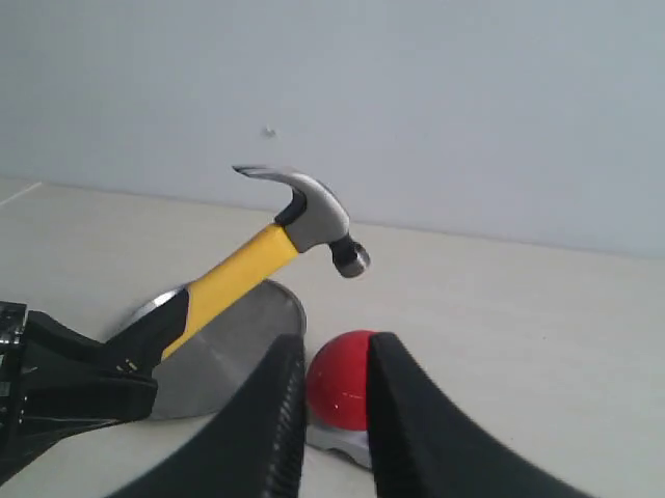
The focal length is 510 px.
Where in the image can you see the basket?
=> Not in the image
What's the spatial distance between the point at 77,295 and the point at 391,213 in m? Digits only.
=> 0.413
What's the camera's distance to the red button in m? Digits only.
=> 0.377
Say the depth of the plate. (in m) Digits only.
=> 0.512
